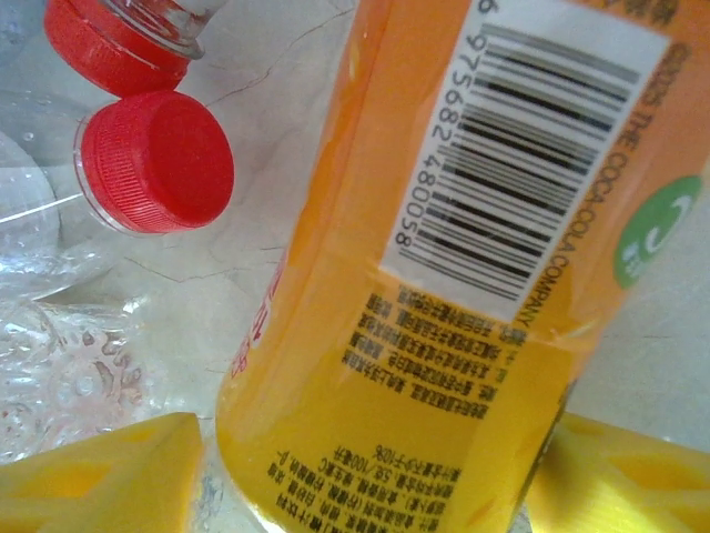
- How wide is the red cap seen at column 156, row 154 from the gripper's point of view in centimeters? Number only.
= 3.1
